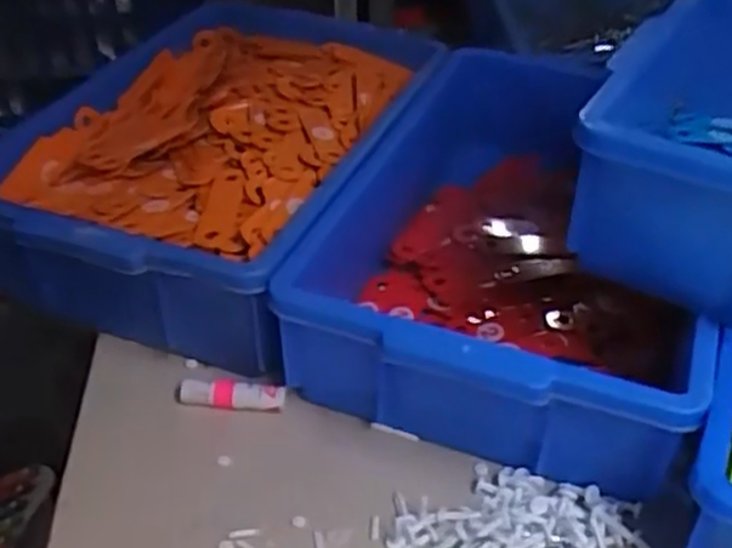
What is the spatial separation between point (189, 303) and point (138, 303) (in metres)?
0.044

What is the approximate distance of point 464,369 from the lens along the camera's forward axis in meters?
0.427

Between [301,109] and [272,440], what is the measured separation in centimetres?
29.7

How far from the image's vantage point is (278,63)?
2.438ft

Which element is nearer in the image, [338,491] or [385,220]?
[338,491]

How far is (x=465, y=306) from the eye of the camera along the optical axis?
0.599 meters

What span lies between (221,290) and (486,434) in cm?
17.6

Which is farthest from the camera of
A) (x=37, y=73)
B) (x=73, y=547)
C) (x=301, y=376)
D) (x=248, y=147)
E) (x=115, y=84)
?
(x=37, y=73)

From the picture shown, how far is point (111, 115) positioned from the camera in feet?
2.230

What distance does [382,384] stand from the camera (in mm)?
470

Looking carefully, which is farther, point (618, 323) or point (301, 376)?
point (618, 323)

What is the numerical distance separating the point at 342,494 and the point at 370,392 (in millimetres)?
61

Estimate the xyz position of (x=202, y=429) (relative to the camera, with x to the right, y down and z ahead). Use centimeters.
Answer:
(-10.2, 9.7, 51.7)

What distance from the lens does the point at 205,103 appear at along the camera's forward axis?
2.351 ft

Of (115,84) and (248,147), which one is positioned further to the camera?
(115,84)

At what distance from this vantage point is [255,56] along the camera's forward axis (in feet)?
2.521

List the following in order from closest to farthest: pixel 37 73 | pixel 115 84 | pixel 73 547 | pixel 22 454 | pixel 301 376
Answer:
1. pixel 73 547
2. pixel 301 376
3. pixel 115 84
4. pixel 37 73
5. pixel 22 454

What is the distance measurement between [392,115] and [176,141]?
0.174 metres

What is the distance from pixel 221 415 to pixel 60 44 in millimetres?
645

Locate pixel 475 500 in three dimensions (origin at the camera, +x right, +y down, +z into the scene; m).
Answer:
(0.063, 0.130, 0.474)

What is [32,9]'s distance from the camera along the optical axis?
95.8cm

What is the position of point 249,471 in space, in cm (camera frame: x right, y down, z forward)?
(-6.9, 11.7, 49.3)

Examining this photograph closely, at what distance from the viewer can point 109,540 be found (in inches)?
17.82
